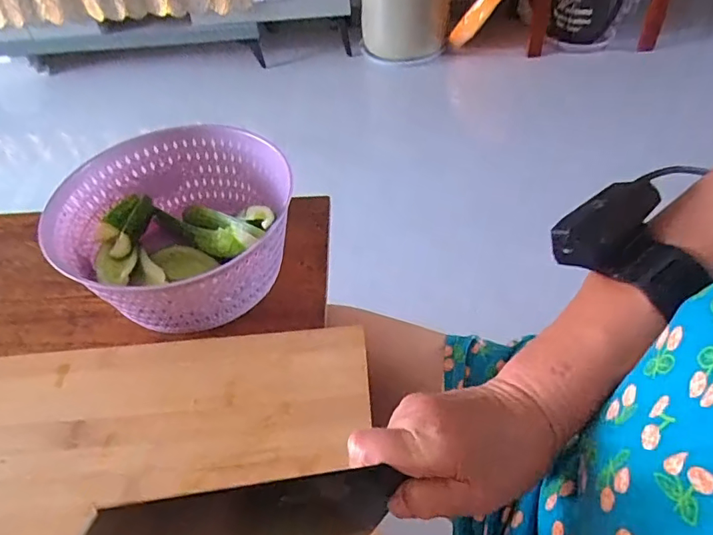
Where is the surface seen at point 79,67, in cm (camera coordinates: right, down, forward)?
(-96.8, -70.0, 178.3)

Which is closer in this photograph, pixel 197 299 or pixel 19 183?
pixel 197 299

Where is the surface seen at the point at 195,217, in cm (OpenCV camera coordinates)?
(-16.1, -5.0, 51.0)

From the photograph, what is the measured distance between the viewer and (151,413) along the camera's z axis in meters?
0.392

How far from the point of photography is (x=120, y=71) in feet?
5.954

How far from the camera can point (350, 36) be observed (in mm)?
1705

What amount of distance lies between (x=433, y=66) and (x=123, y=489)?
1602 mm

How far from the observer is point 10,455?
1.225 ft

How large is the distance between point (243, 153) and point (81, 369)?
252 millimetres

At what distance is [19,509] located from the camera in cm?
34.6

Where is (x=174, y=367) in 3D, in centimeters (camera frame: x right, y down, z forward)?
(-14.8, 8.1, 41.5)

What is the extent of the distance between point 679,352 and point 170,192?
0.492m

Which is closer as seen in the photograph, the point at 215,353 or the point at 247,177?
the point at 215,353

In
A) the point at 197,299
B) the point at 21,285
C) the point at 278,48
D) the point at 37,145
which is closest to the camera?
the point at 197,299

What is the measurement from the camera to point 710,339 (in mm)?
223

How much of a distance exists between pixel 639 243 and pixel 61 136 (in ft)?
7.077

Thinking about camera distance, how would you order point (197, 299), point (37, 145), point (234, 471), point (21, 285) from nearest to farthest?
point (234, 471) → point (197, 299) → point (21, 285) → point (37, 145)

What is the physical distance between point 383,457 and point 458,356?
21.6 centimetres

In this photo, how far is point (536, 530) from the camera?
33.7 cm

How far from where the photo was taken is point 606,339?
0.983 feet

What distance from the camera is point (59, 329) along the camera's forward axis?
0.479 m

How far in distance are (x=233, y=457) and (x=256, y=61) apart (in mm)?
1683

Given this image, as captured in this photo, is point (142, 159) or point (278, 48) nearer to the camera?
point (142, 159)
